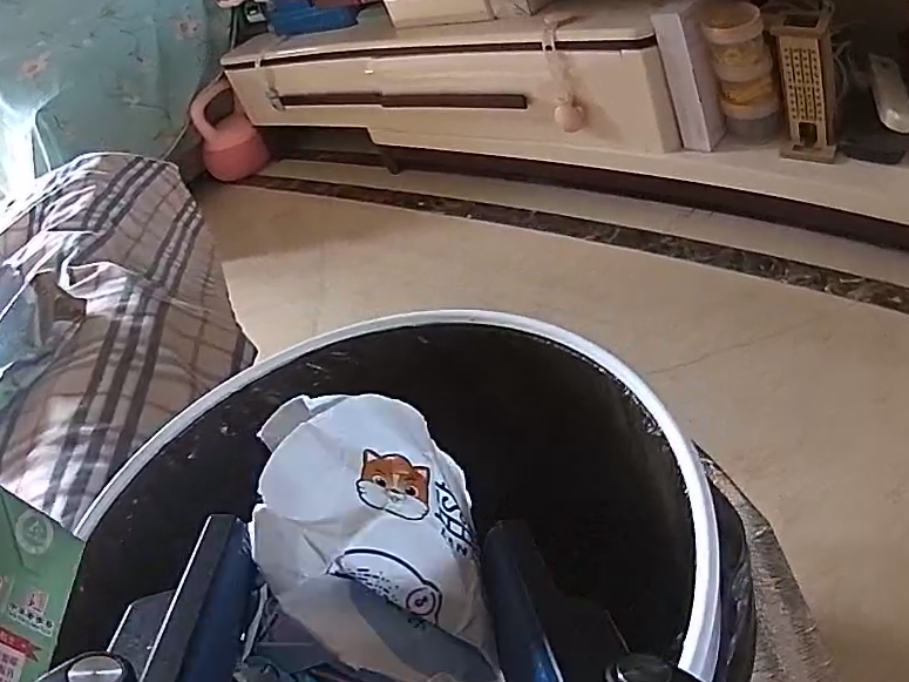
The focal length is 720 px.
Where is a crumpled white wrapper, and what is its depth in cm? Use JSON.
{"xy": [380, 542], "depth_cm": 10.3}
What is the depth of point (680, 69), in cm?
88.1
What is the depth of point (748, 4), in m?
0.816
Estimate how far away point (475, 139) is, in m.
1.250
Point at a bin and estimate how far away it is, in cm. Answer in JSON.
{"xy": [685, 470], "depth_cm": 15.5}
